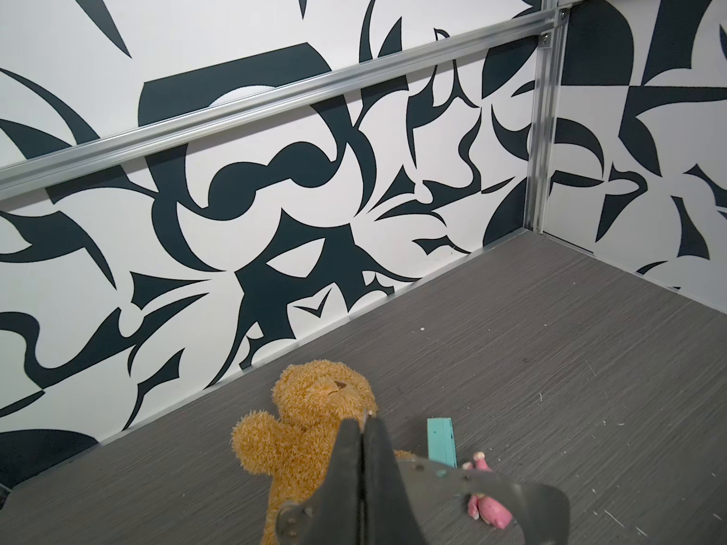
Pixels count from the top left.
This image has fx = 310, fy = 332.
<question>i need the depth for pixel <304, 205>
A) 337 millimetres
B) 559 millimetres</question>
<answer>B) 559 millimetres</answer>
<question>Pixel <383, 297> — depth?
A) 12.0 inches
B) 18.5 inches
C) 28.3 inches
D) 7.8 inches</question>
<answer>C) 28.3 inches</answer>
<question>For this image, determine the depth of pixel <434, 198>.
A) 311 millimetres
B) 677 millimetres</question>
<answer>B) 677 millimetres</answer>
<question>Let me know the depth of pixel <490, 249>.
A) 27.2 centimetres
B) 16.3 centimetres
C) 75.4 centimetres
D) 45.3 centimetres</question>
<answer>C) 75.4 centimetres</answer>
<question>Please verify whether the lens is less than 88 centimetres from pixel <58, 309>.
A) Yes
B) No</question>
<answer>A) Yes</answer>
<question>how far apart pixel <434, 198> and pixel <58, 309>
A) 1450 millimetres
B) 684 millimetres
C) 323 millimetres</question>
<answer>B) 684 millimetres</answer>
